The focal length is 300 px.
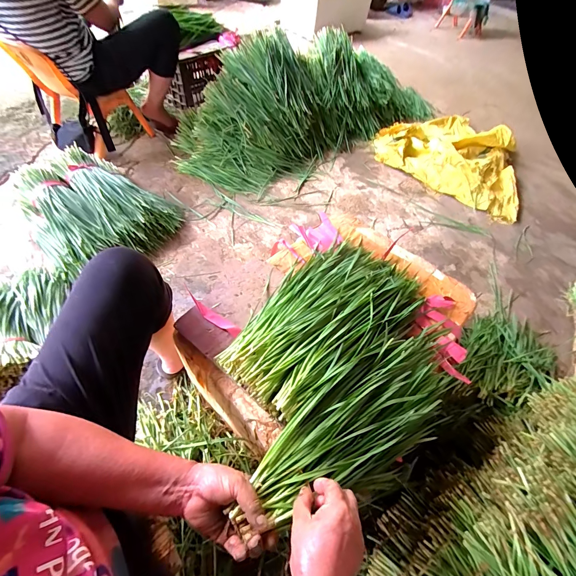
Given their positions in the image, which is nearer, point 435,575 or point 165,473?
point 165,473

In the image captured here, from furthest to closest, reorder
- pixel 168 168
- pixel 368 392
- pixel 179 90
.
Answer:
pixel 179 90, pixel 168 168, pixel 368 392

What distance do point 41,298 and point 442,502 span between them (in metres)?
1.10

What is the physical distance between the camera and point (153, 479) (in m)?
0.34

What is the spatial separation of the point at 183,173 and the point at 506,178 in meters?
1.56

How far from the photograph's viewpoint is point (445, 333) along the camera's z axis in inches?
25.05

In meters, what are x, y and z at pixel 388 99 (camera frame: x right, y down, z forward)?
(0.544, -1.019, 1.609)

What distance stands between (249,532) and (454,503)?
1.423ft

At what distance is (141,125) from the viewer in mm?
1433

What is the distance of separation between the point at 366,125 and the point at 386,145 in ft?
0.68

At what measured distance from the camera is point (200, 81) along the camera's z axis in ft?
5.67

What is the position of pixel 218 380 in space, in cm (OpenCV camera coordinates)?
(-12.8, 17.0, 55.0)

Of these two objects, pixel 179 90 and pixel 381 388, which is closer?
pixel 381 388

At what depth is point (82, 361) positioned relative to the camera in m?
0.43

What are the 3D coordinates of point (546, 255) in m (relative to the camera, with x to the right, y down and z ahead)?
(1.084, -0.135, 1.250)

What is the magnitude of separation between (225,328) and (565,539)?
0.61m

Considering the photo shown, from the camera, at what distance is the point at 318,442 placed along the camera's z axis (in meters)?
0.41

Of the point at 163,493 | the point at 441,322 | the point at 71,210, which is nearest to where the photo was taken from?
the point at 163,493

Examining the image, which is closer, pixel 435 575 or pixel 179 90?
pixel 435 575

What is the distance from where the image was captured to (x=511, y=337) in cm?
95.8

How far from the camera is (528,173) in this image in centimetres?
159.1

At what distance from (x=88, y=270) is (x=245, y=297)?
0.29 metres

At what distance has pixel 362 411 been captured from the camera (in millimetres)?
463
